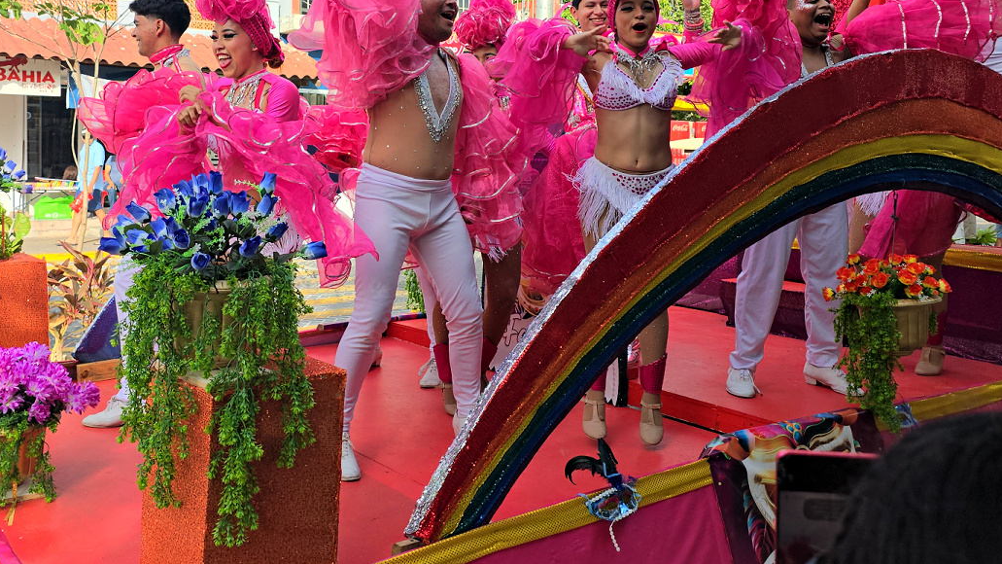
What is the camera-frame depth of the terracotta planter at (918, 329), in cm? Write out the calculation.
Edges: (908, 298), (908, 355)
Real span across the view ≈ 23.6 cm
Span in pixels = 355 - 298 = 57 px
Focal length ≈ 860 px
Distance from the camera = focal length · real span / span in pixels = 860 · 23.6 / 57 = 356.1 cm
